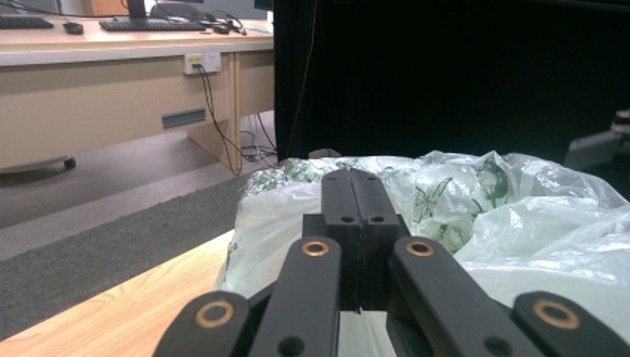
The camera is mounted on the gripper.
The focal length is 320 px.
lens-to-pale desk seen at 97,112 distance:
1.3 m
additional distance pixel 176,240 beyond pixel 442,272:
1.3 m
